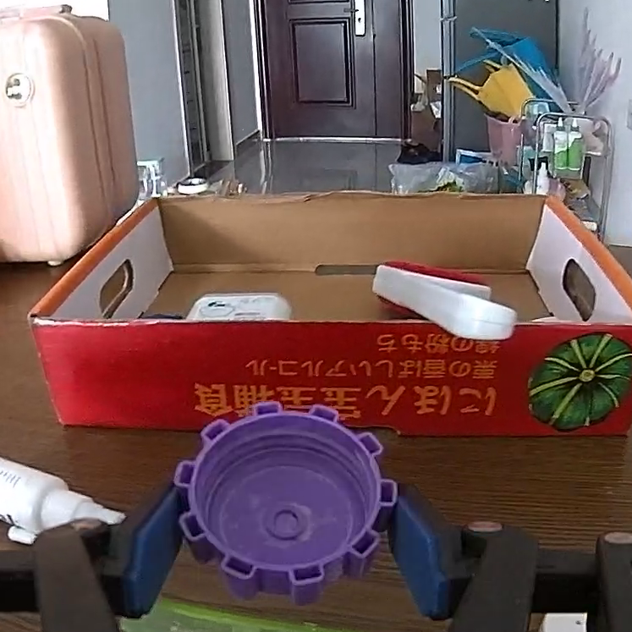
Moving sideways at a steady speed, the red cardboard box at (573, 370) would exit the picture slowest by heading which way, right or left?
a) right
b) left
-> b) left
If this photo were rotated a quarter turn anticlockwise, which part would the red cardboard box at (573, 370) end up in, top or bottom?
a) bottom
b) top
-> b) top
